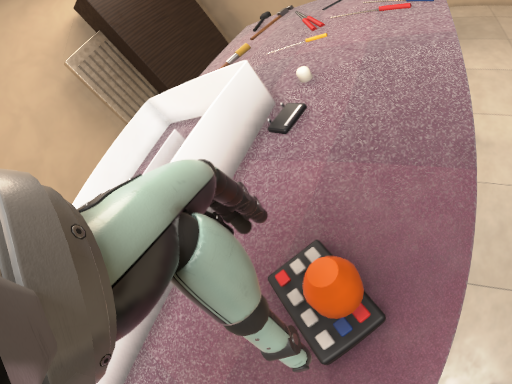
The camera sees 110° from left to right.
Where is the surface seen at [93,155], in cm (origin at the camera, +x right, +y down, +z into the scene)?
(-158.5, -35.6, 225.2)

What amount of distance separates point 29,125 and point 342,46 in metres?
2.54

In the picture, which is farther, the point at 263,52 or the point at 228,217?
the point at 263,52

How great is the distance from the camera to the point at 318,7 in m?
0.87

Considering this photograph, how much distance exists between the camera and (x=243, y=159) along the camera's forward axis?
0.51 meters

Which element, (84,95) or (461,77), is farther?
(84,95)

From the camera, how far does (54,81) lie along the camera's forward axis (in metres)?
1.84

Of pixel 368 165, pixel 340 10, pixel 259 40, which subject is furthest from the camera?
pixel 259 40

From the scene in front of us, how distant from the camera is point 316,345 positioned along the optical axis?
0.759 ft

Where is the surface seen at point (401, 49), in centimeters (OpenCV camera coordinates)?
(30.7, -30.1, 44.9)

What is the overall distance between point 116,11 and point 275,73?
87.13 inches

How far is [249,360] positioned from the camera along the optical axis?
27.3 cm

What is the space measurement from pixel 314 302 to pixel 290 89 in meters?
0.49

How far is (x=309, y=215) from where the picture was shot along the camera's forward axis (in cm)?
35.3

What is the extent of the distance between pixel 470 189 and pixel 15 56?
2991 millimetres

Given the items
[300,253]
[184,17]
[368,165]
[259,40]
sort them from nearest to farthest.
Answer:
[300,253] → [368,165] → [259,40] → [184,17]

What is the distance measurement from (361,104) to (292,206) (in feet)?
0.72

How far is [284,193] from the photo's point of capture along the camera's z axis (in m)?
0.40

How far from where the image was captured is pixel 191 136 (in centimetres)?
42.1

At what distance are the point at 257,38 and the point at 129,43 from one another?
1710 millimetres

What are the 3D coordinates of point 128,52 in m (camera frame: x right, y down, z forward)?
(-1.207, -1.321, 2.086)

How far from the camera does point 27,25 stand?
148.2 centimetres

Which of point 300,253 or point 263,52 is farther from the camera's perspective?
point 263,52
